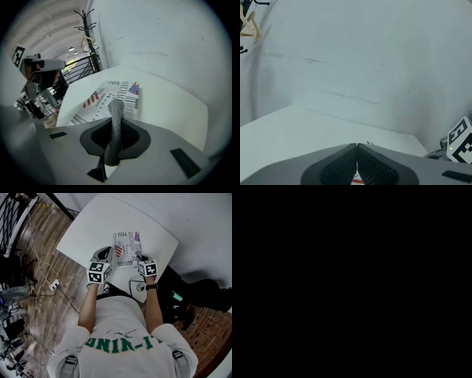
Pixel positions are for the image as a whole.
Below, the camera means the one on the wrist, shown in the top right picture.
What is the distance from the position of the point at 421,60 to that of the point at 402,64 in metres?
0.134

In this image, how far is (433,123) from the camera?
52.8 centimetres

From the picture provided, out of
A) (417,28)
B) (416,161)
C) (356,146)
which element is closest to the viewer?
(416,161)

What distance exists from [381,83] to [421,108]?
301 millimetres

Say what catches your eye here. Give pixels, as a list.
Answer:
- coat rack [246, 21]

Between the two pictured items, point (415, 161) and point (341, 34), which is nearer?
point (415, 161)

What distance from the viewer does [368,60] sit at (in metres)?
0.486

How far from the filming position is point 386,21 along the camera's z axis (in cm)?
45.5

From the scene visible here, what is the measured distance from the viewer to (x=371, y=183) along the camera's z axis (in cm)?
7.4

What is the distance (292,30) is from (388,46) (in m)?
0.583

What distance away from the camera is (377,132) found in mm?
470

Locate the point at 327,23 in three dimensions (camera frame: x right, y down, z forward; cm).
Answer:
(-15.7, -38.5, 46.3)

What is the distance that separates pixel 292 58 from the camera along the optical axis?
0.495m

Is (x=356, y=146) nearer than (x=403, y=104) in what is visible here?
Yes

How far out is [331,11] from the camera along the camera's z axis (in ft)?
1.482

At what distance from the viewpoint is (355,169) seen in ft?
0.303

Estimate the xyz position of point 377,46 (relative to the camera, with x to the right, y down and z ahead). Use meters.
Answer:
(0.112, -0.242, 0.476)

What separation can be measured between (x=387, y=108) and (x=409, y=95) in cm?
14.9
